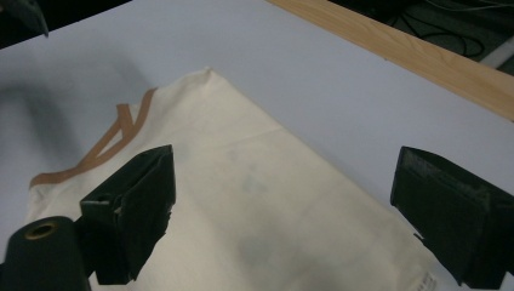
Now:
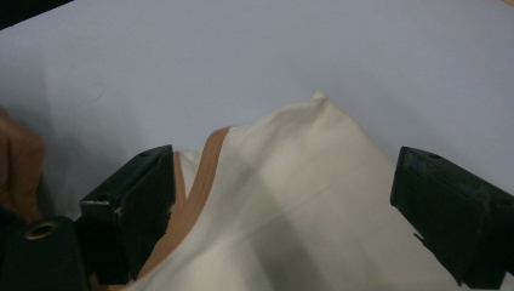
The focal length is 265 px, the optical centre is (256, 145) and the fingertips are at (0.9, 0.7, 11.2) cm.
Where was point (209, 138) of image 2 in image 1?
[144, 95]
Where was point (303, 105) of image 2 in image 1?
[198, 72]
